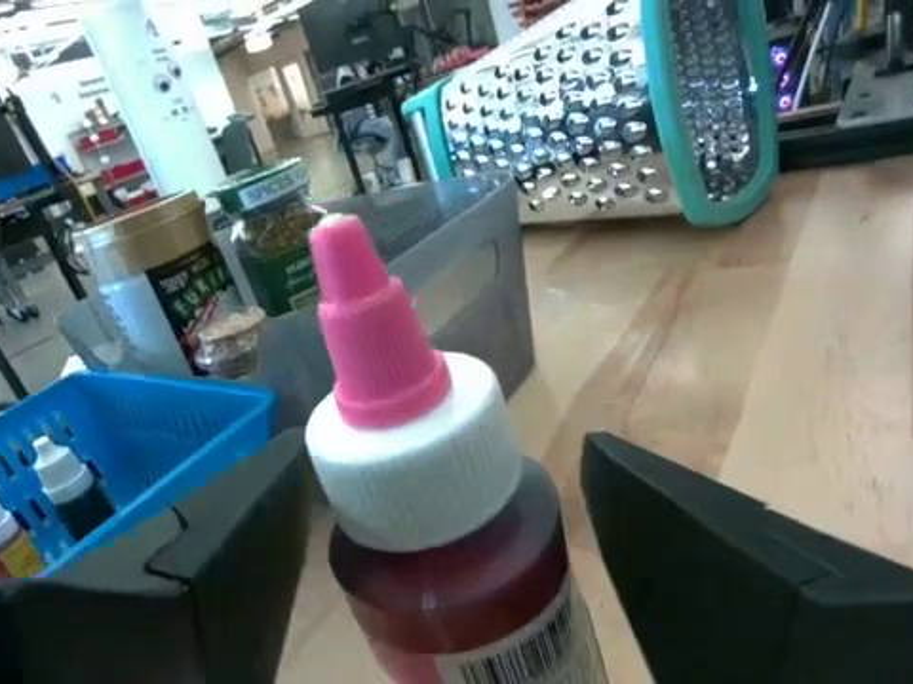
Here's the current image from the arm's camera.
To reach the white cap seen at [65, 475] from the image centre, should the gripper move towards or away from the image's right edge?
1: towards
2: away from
2: away from
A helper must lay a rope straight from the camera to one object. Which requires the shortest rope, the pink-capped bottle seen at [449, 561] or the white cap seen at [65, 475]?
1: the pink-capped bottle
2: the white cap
1: the pink-capped bottle
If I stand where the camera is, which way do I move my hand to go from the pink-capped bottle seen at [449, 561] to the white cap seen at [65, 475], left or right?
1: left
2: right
1: left
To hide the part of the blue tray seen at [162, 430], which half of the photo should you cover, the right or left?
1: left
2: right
1: left
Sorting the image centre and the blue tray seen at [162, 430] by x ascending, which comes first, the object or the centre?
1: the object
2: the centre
1: the object
